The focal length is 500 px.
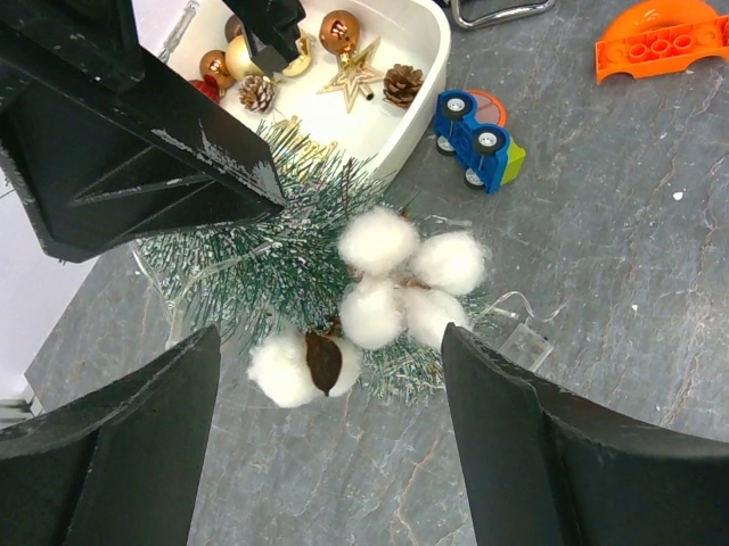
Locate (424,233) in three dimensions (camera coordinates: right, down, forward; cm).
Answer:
(5.8, -3.9, 49.4)

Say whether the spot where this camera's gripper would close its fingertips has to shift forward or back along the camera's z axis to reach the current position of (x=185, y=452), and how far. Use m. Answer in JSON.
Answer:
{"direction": "back", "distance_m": 0.040}

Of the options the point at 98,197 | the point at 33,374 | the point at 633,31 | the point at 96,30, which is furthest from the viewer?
the point at 33,374

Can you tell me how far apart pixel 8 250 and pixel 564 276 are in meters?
0.638

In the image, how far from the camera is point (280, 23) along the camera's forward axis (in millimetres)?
113

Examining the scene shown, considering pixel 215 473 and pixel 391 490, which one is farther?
pixel 215 473

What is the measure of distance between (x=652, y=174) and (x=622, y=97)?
78mm

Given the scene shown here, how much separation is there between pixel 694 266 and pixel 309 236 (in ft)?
1.102

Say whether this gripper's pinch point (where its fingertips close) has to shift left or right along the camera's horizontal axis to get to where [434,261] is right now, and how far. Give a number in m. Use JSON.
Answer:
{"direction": "right", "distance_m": 0.041}

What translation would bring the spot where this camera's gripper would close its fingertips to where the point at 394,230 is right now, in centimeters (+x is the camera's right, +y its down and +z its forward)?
(2.3, -3.7, 6.6)

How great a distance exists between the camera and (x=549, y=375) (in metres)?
0.422

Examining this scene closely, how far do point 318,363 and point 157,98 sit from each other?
18.2 cm

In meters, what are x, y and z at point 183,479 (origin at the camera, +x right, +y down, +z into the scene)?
(-0.041, 0.047, 0.110)

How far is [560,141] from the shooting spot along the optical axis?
461mm

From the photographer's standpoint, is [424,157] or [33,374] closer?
[424,157]

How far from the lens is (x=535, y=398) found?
0.090 meters

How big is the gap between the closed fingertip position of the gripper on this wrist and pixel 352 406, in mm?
354

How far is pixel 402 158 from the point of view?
49.5 cm

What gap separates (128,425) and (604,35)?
0.515 m

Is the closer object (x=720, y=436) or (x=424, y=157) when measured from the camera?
(x=720, y=436)

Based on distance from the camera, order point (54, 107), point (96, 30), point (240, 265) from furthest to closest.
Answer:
point (240, 265) → point (54, 107) → point (96, 30)

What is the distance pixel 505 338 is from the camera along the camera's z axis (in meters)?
0.436

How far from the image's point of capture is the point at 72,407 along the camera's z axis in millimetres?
84

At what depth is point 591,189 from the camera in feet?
1.446

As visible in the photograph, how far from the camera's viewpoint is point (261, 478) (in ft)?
1.660

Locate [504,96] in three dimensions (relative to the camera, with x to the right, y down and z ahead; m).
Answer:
(0.137, -0.175, 0.493)
